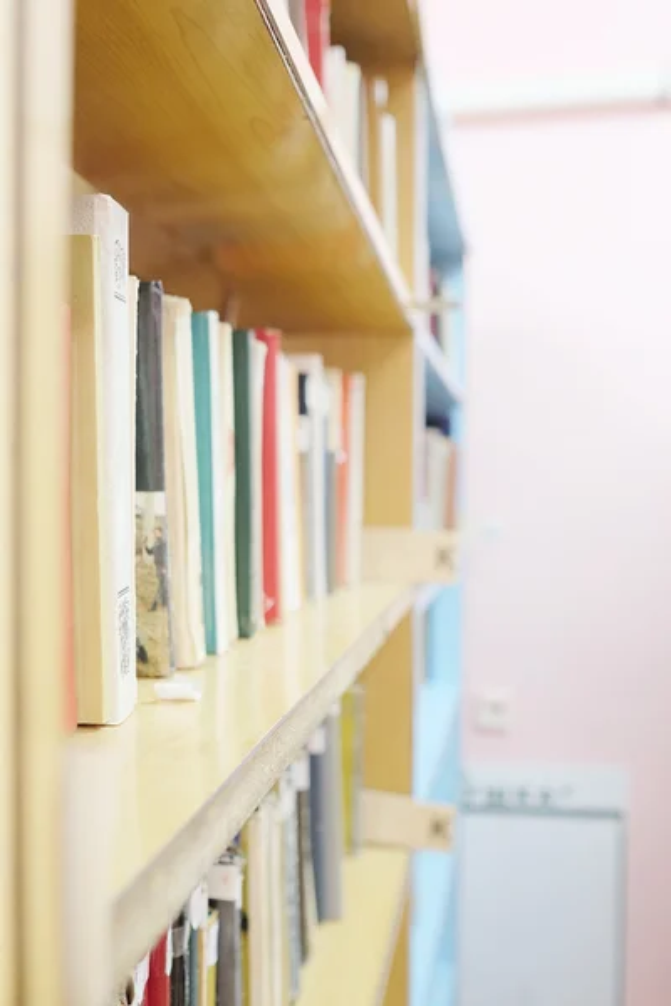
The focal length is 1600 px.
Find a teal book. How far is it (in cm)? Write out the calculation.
Pixel: (208, 475)
Edges: (205, 314), (215, 653)
Span in the image = √((215 − 205)² + (653 − 314)²) = 339 px
True span ≈ 19.6 cm
Distance from the camera = focal length × true span ÷ span in the image = 1600 × 19.6 ÷ 339 = 92.5 cm
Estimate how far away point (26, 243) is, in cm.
53.2
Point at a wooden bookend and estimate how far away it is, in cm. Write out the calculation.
Pixel: (410, 555)
Edges: (364, 552), (455, 559)
Span in the image = √((455 − 364)² + (559 − 552)²) = 91 px
True span ≈ 7.9 cm
Distance from the camera = focal length × true span ÷ span in the image = 1600 × 7.9 ÷ 91 = 138.9 cm
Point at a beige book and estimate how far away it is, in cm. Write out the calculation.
Pixel: (183, 482)
Edges: (173, 297), (190, 666)
Span in the image = √((190 − 173)² + (666 − 297)²) = 369 px
True span ≈ 20.5 cm
Distance from the camera = focal length × true span ÷ span in the image = 1600 × 20.5 ÷ 369 = 88.9 cm
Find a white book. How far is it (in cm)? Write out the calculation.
Pixel: (118, 446)
Edges: (108, 200), (123, 718)
Span in the image = √((123 − 108)² + (718 − 200)²) = 518 px
True span ≈ 24.3 cm
Distance from the camera = focal length × true span ÷ span in the image = 1600 × 24.3 ÷ 518 = 75.1 cm
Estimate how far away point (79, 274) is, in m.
0.728
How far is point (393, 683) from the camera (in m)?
1.444
